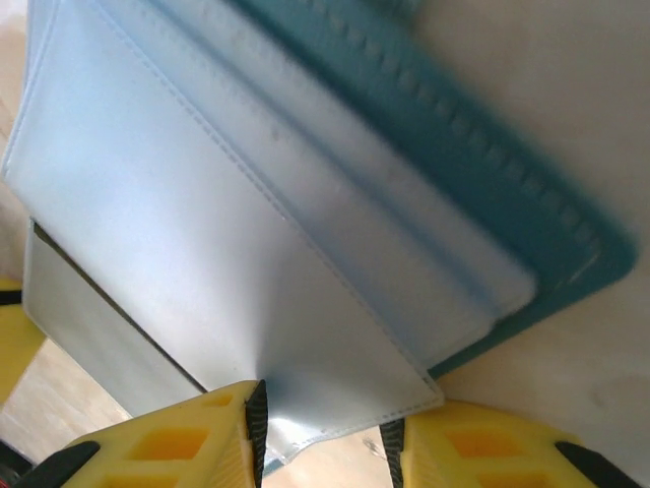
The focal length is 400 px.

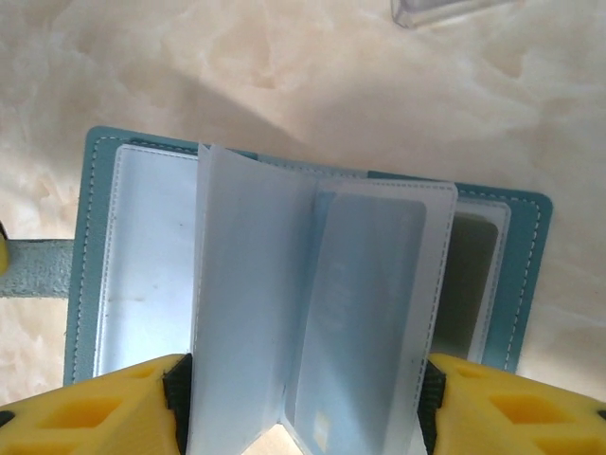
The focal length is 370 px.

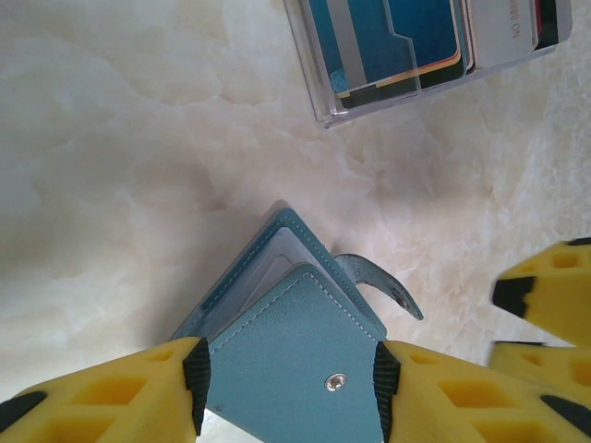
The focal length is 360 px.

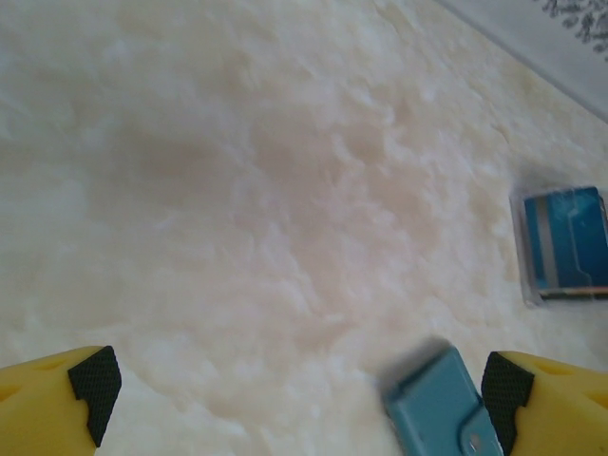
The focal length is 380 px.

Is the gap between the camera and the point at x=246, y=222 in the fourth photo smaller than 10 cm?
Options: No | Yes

No

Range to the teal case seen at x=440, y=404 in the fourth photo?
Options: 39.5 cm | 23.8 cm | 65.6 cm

23.8 cm

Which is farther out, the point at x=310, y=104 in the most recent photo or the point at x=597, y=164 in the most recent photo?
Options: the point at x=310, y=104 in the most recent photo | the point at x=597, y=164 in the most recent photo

the point at x=597, y=164 in the most recent photo

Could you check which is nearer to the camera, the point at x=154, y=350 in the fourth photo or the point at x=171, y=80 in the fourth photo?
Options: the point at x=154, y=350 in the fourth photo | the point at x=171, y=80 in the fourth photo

the point at x=154, y=350 in the fourth photo

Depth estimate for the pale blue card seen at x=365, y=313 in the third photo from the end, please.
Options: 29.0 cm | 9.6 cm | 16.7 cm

9.6 cm

